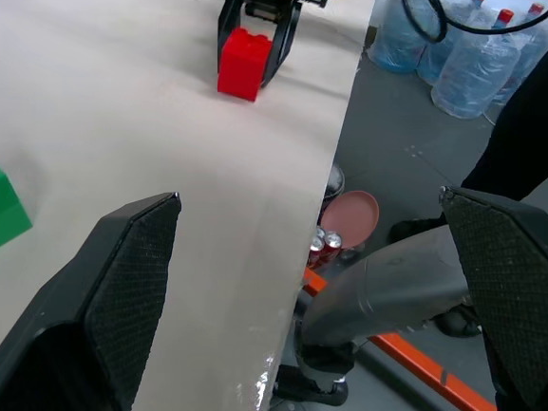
The estimate for the length of the red cube located at x=245, y=52 is 5 centimetres.
From the image, the width of the red cube located at x=245, y=52 is estimated at 3 centimetres.
Comparing the red cube located at x=245, y=52 and the green cube located at x=0, y=216, the smaller distance from the camera belongs to the green cube.
